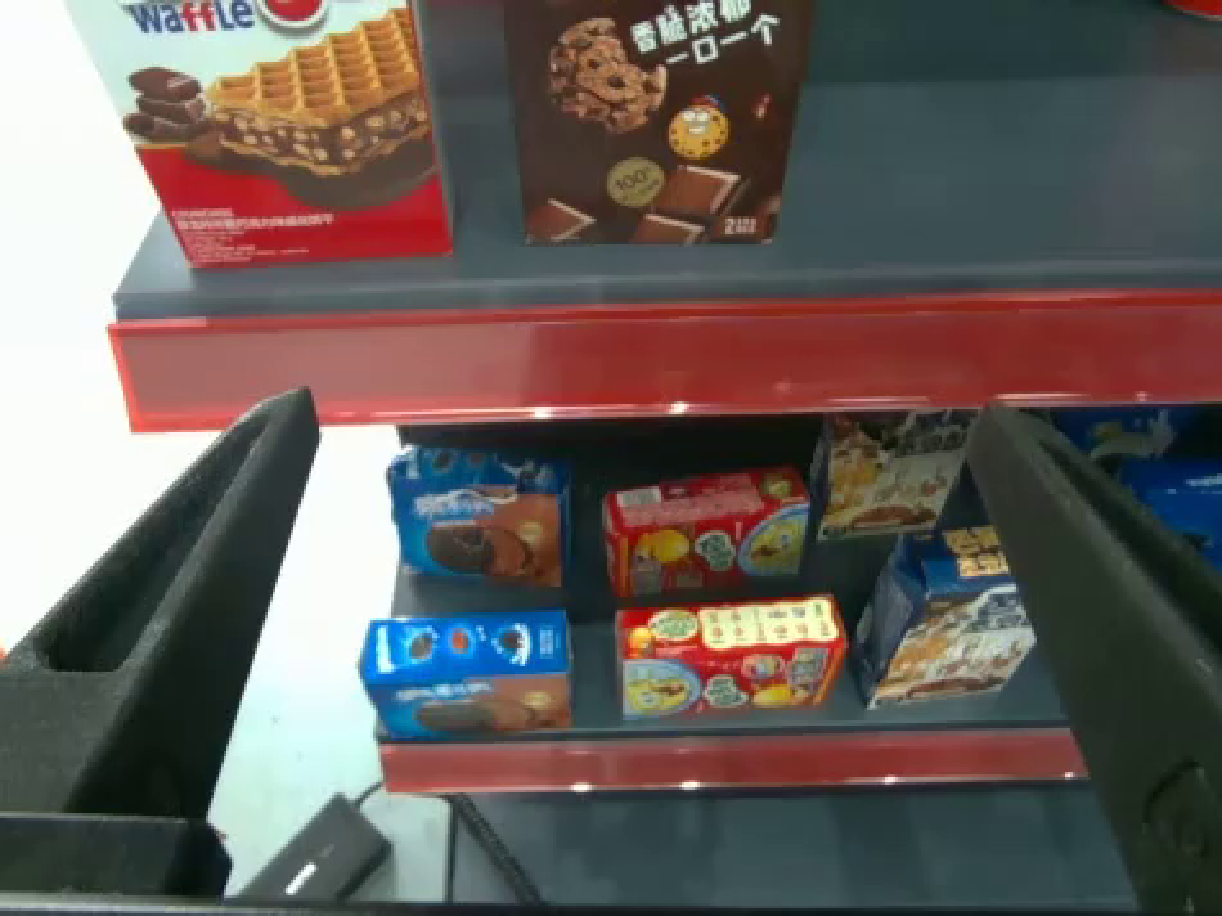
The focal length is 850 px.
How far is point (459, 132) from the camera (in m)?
0.347
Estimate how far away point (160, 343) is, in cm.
30.3
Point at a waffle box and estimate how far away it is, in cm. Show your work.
Location: (281, 117)
Edges: (126, 135), (429, 119)
Span in the image = √((429 - 126)² + (135 - 119)²) = 303 px
True span ≈ 9.7 cm
Distance from the camera = focal length × true span / span in the image = 850 × 9.7 / 303 = 27.2 cm
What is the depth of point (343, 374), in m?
0.312
